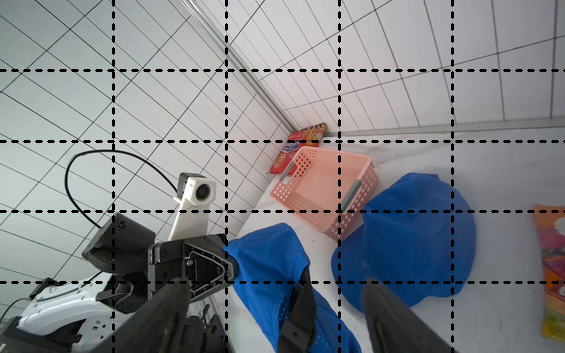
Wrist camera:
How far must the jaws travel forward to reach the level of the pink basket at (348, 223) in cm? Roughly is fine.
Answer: The pink basket at (348, 223) is 33 cm ahead.
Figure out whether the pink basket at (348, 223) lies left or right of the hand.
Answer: My answer: right.
